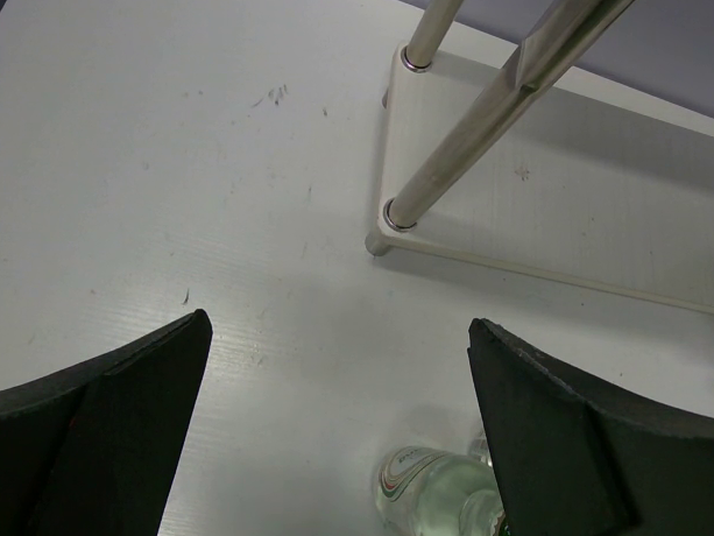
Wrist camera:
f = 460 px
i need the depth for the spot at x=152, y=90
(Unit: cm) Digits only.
41.4

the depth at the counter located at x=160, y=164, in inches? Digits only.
15.6

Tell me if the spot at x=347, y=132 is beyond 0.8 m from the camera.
No.

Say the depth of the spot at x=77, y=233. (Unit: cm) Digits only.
36.3

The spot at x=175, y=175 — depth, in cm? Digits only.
39.7

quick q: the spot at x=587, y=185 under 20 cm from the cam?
No.

